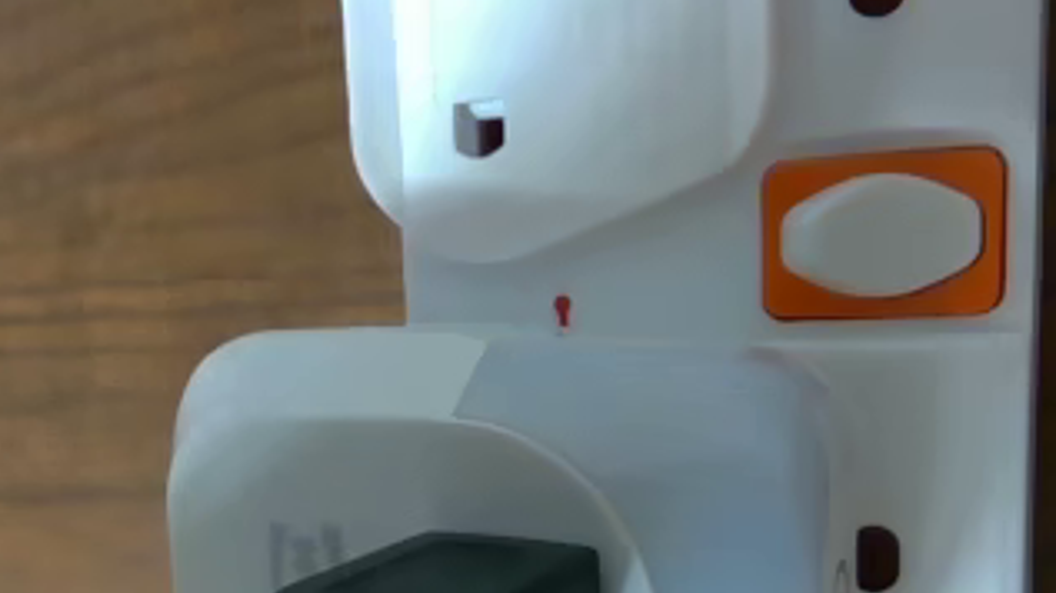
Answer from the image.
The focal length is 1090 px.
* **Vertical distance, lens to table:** 0.134 m
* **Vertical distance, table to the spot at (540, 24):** 0.028 m
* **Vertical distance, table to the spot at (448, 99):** 0.029 m
